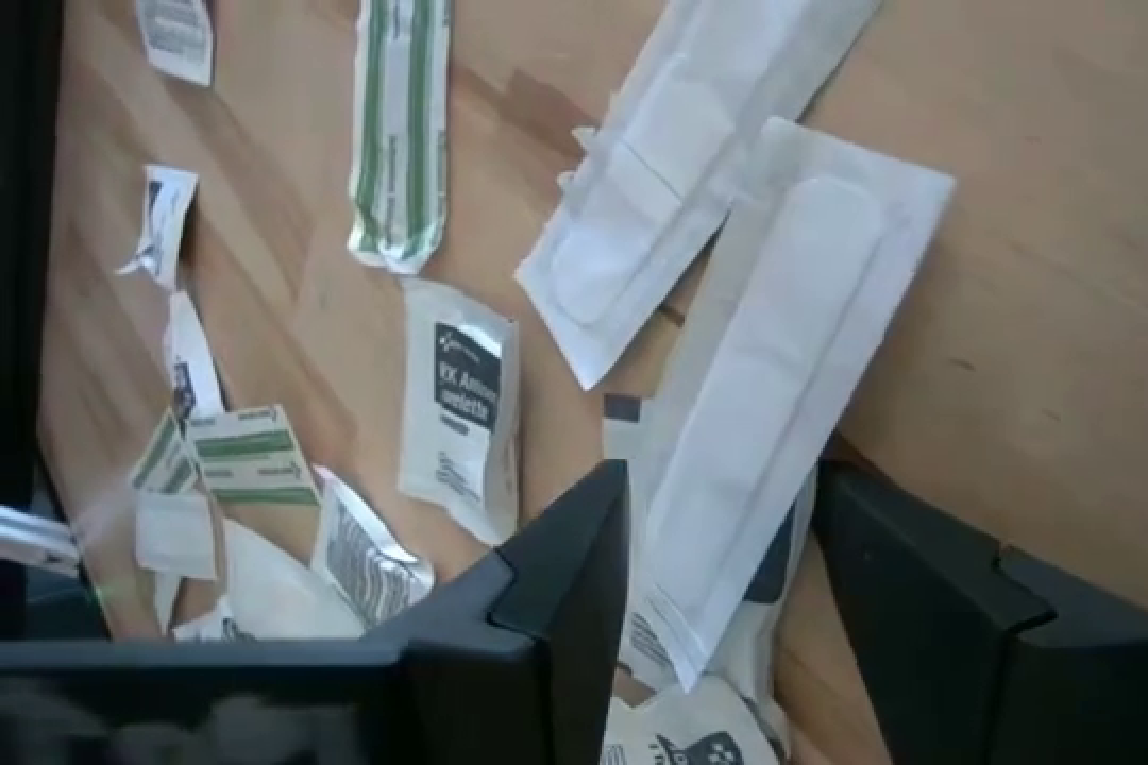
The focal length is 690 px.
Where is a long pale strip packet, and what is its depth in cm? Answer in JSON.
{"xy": [838, 211], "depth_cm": 10.1}
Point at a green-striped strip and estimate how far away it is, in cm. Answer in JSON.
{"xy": [271, 443], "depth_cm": 22.8}
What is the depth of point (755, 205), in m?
0.11
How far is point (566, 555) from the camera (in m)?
0.07
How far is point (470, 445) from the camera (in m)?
0.17
